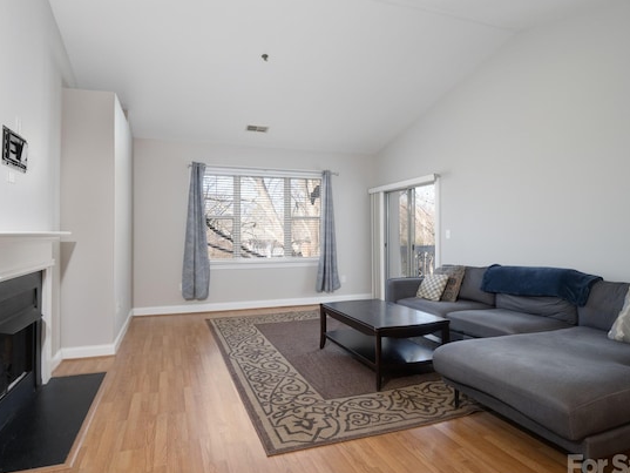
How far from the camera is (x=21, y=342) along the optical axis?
2648 millimetres

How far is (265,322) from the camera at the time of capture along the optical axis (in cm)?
484

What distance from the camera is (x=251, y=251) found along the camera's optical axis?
5.89m

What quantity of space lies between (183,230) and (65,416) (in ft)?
11.1

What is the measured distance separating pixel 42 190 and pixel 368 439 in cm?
292

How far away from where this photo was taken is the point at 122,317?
13.8 ft

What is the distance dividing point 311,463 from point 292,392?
846mm

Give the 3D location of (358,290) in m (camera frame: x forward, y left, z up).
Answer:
(6.48, -0.74, -0.92)

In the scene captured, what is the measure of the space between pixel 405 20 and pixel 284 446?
3.65 metres

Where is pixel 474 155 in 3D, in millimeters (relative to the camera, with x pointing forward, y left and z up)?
(4444, -1844, 935)

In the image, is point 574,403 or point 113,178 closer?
point 574,403

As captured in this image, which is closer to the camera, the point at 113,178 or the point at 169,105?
the point at 113,178

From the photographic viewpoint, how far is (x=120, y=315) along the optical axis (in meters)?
4.02

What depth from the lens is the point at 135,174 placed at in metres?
5.30

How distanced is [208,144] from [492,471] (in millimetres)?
5143

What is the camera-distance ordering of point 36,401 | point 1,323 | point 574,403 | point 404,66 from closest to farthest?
point 574,403
point 1,323
point 36,401
point 404,66

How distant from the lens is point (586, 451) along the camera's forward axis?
1.61 meters

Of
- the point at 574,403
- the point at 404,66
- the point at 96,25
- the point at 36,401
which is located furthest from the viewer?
the point at 404,66

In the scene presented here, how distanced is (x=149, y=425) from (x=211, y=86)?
3526mm

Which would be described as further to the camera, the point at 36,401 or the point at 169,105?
the point at 169,105

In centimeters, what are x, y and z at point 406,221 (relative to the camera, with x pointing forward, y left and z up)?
(590, -141, 23)

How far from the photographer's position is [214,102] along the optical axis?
4.66m

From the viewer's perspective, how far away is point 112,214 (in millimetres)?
3606
